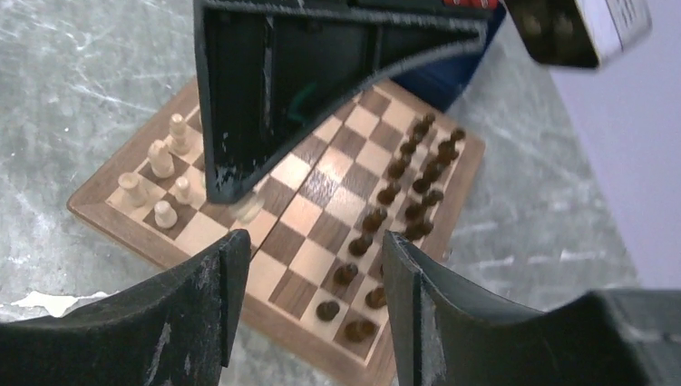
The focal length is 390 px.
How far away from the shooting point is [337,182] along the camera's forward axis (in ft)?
1.198

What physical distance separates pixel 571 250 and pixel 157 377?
47.1cm

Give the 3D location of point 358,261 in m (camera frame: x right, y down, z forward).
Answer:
(0.015, 0.059, 0.340)

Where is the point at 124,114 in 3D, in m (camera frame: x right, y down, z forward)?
(-0.203, -0.073, 0.362)

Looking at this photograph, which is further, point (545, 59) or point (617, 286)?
point (617, 286)

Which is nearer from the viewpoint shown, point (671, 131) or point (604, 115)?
point (671, 131)

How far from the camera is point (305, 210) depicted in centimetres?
34.5

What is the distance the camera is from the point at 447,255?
0.383 metres

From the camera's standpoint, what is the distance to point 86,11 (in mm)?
396

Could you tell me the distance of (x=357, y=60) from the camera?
14.5cm

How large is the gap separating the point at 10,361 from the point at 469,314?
6.4 cm

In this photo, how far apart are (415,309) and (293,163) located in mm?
281

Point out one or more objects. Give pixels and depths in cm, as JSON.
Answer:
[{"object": "board", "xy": [296, 289], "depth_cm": 31.5}]

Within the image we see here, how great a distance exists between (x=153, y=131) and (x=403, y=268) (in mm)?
302

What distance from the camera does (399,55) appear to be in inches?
5.58

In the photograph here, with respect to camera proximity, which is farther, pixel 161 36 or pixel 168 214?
pixel 161 36

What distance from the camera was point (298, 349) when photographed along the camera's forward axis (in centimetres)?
29.8

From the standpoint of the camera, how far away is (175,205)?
316 mm
